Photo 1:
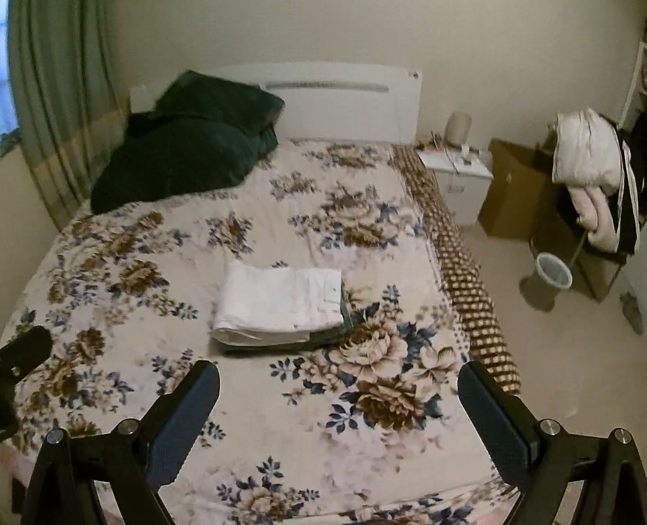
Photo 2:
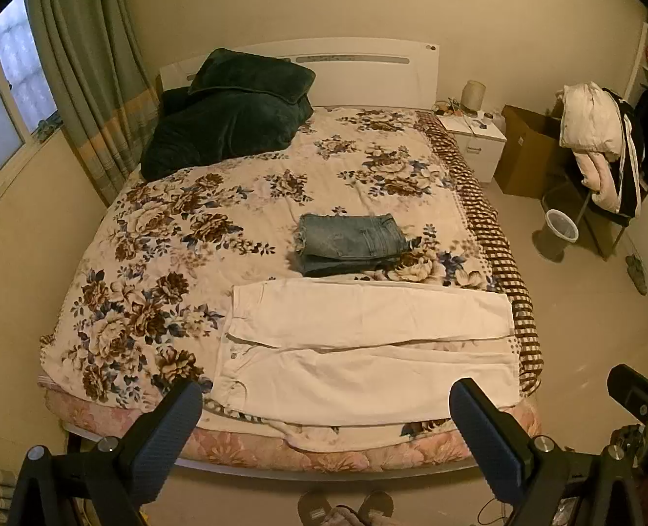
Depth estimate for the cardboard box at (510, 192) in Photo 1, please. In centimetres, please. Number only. 105.2
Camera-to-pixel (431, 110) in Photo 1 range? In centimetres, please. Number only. 107.9
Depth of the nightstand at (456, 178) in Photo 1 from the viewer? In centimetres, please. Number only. 104.8
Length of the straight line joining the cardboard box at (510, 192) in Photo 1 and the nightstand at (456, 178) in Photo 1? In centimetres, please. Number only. 26.3
